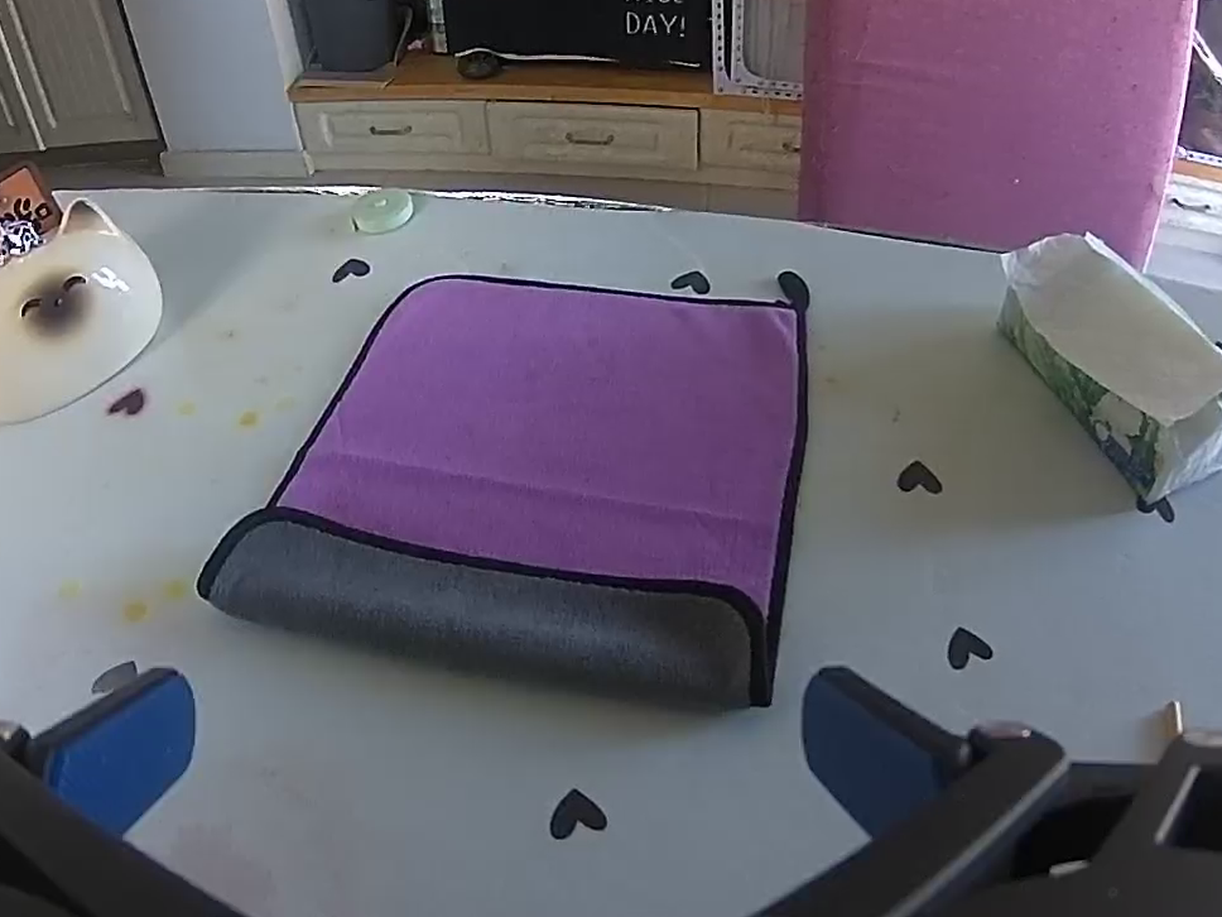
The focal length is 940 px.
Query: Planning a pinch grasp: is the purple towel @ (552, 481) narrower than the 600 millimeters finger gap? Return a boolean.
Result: true
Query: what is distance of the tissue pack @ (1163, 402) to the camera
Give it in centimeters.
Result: 43.8 centimeters
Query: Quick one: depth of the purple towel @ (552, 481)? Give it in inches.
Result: 21.3 inches
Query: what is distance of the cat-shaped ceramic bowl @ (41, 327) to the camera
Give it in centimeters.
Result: 59.4 centimeters
